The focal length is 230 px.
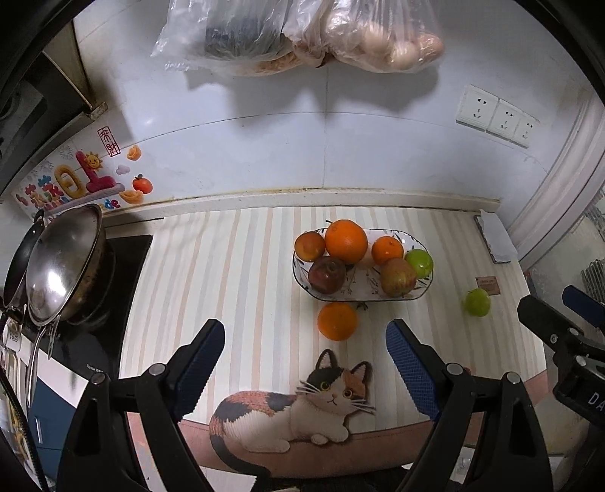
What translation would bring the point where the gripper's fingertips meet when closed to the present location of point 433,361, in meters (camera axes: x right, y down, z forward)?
(0.050, 0.006, -0.057)

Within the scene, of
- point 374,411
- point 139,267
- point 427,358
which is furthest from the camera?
point 139,267

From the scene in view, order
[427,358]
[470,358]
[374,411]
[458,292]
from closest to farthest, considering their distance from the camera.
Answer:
[427,358] < [374,411] < [470,358] < [458,292]

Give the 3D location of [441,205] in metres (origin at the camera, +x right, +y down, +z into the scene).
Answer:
(0.357, -0.135, 0.522)

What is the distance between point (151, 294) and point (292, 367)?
334 mm

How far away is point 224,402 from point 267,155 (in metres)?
0.459

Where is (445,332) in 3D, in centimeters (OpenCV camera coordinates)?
(26.8, 14.3, 36.5)

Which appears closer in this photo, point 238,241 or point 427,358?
point 427,358

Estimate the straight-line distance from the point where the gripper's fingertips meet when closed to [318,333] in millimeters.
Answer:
268

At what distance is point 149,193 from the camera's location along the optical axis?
478 mm

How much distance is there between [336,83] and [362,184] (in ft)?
0.800

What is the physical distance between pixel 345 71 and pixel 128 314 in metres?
0.628

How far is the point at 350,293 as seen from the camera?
1.326 feet

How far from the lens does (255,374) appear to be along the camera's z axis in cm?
34.2

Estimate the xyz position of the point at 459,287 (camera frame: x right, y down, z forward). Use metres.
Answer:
(0.330, 0.064, 0.413)

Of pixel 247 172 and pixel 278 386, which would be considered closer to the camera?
pixel 278 386

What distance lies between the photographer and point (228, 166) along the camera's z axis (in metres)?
0.441

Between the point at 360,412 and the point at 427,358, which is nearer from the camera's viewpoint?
the point at 427,358

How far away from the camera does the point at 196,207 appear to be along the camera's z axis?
0.521 meters

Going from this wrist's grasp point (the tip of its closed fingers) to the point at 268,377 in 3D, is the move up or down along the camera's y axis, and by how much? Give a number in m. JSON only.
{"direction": "down", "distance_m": 0.161}

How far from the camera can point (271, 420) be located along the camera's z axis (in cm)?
30.0

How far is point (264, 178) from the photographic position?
1.564 feet

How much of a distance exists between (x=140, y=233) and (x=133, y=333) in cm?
27.6

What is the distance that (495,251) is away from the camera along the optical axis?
1.435 ft

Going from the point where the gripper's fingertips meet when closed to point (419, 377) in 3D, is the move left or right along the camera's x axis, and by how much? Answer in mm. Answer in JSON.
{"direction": "right", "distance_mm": 44}

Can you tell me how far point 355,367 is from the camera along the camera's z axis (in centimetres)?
34.6

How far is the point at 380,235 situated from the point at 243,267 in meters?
0.286
